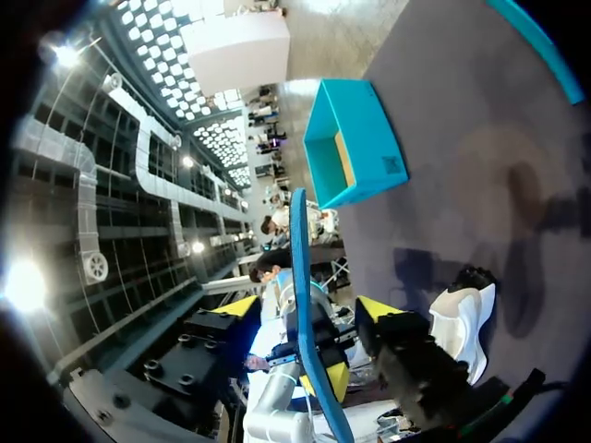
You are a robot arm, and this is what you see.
From the camera's viewpoint, the farther of the spot at x=176, y=151 and the spot at x=397, y=123 is the spot at x=176, y=151.
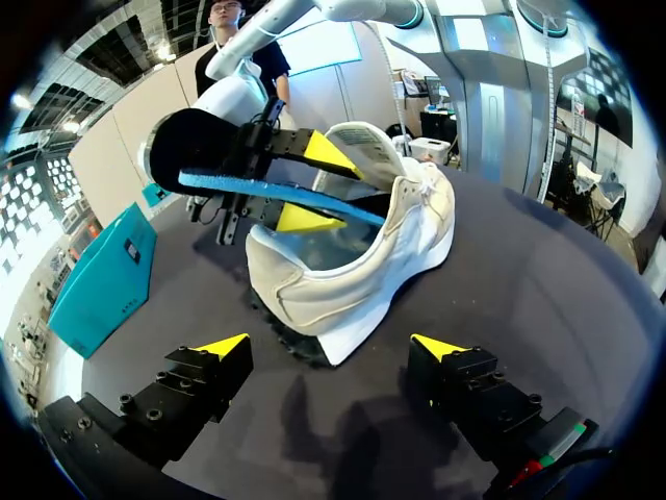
From the camera's viewpoint, the farther of the spot at x=449, y=307 and the spot at x=262, y=143 is the spot at x=449, y=307.
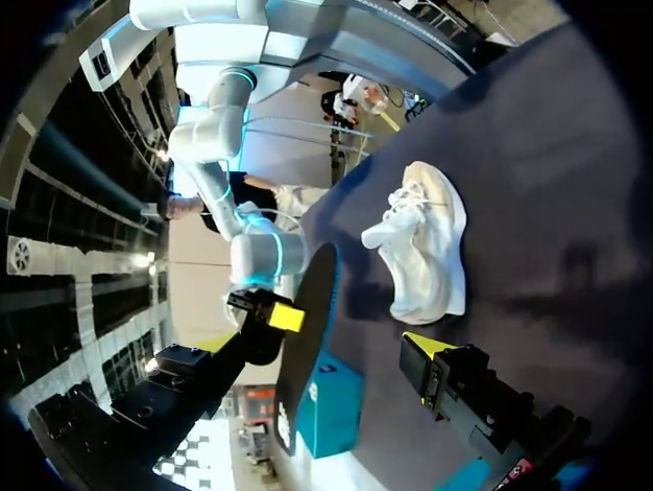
From the camera's viewpoint, the farther of the spot at x=148, y=149 and the spot at x=335, y=65 is the spot at x=148, y=149.
